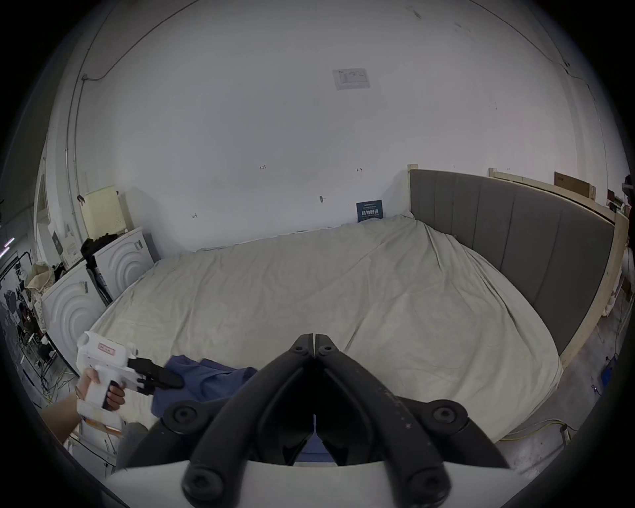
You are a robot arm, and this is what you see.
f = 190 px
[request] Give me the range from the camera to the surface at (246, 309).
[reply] around 55.5 centimetres
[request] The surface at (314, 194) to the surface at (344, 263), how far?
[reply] around 65.1 centimetres
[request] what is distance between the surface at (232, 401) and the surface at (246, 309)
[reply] around 55.7 centimetres
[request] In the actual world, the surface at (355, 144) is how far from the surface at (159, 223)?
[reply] around 171.8 centimetres
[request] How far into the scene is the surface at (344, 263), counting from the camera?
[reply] around 70.6 centimetres
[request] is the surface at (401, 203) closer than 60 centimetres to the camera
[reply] no
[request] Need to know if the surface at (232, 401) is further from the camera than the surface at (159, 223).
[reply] no
